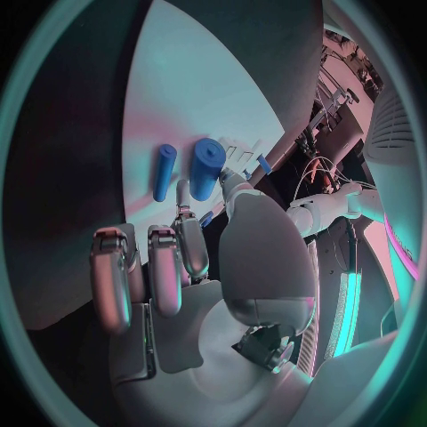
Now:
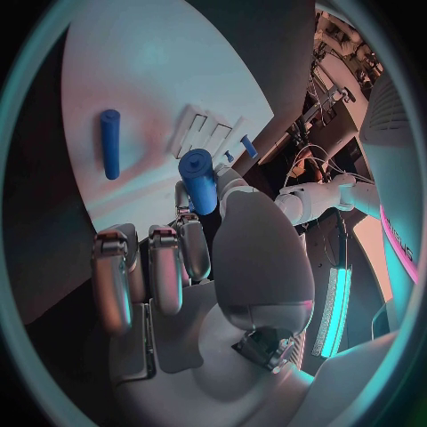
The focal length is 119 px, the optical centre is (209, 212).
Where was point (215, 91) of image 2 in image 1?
[242, 123]
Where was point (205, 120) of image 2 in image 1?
[235, 150]
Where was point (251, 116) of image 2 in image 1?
[266, 137]
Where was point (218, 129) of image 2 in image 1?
[243, 156]
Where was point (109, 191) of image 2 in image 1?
[148, 211]
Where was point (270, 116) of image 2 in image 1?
[282, 133]
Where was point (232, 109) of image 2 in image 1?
[253, 135]
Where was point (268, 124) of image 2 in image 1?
[279, 140]
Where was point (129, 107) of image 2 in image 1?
[177, 140]
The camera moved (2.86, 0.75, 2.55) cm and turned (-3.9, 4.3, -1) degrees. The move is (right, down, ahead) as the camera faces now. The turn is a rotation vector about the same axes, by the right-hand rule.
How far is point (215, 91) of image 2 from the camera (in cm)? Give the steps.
Same point in image 1: (242, 123)
Lens distortion: too large to triangulate
Estimated depth ≈ 11.0 cm
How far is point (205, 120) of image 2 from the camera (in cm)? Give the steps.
Same point in image 1: (235, 150)
Lens distortion: too large to triangulate
Estimated depth ≈ 12.2 cm
